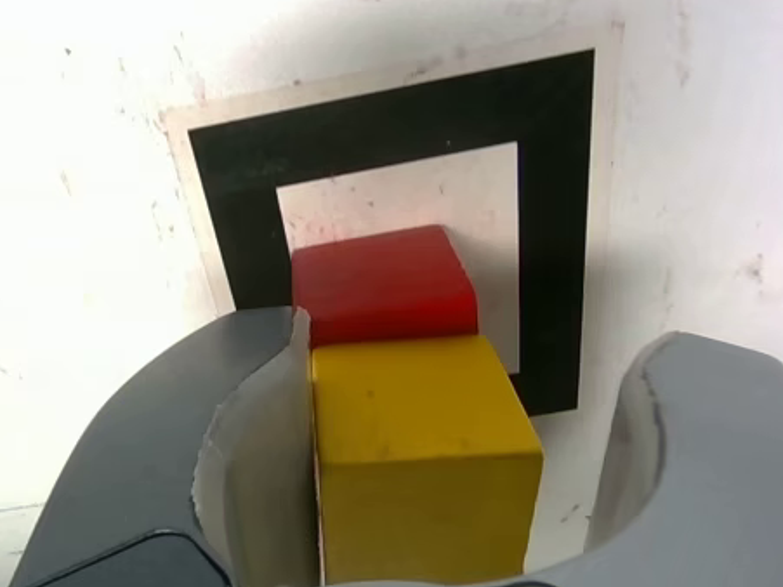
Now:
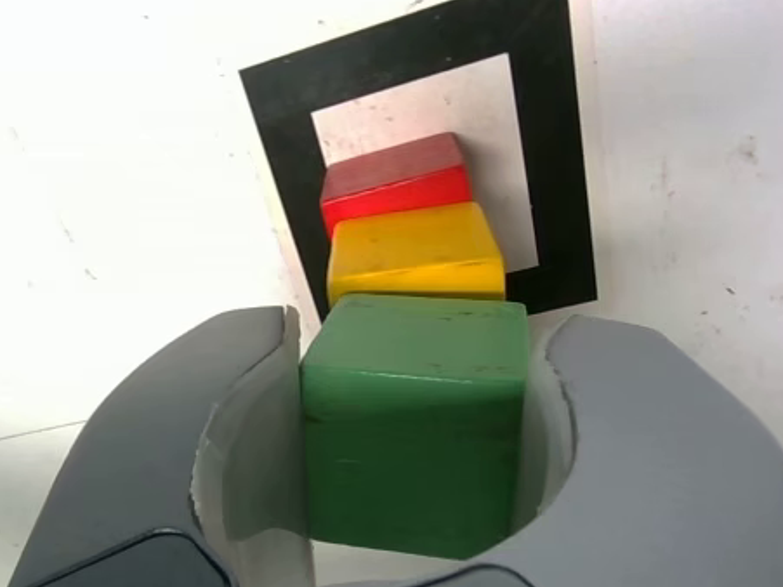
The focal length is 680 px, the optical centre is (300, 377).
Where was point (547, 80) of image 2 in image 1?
[557, 177]
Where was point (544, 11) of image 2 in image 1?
[564, 100]
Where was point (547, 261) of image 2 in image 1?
[529, 368]
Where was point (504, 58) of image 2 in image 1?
[512, 147]
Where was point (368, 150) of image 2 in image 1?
[342, 236]
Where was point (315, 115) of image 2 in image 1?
[280, 191]
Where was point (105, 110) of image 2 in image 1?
[6, 162]
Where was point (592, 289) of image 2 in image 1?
[574, 398]
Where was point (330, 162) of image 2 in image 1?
[295, 247]
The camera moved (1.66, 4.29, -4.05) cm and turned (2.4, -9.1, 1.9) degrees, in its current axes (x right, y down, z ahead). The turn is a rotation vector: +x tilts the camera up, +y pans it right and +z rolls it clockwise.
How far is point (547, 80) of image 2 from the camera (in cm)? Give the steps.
In image 1: (557, 177)
Lens distortion: small
Corrected for the turn = (557, 177) rotated by (-2.4, 9.1, -1.9) degrees = (678, 183)
Shift in x = 678 - 547 = 131 px
Pixels from centre = 678 - 300 = 378 px
Depth = (focal length × move right - pixels from centre × move ahead) / shift = (680 × 1.66 - 378 × (-4.05)) / 131 = (1128.8 - (-1530.9)) / 131 = 2659.7 / 131 = 20.3 cm
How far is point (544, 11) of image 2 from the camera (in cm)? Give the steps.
In image 1: (564, 100)
Lens distortion: small
Corrected for the turn = (564, 100) rotated by (-2.4, 9.1, -1.9) degrees = (682, 102)
Shift in x = 682 - 544 = 138 px
Pixels from centre = 682 - 300 = 382 px
Depth = (focal length × move right - pixels from centre × move ahead) / shift = (680 × 1.66 - 382 × (-4.05)) / 138 = (1128.8 - (-1547.1)) / 138 = 2675.9 / 138 = 19.4 cm
